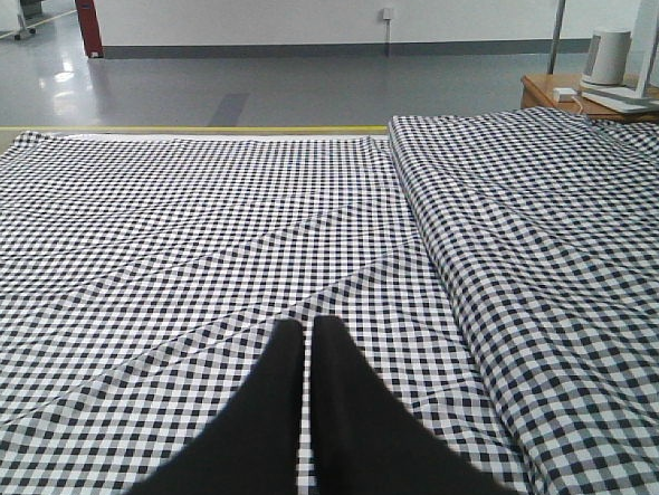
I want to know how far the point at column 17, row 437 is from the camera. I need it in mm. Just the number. 644
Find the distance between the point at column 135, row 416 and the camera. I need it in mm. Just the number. 679
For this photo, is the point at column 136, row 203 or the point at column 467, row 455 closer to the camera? point at column 467, row 455
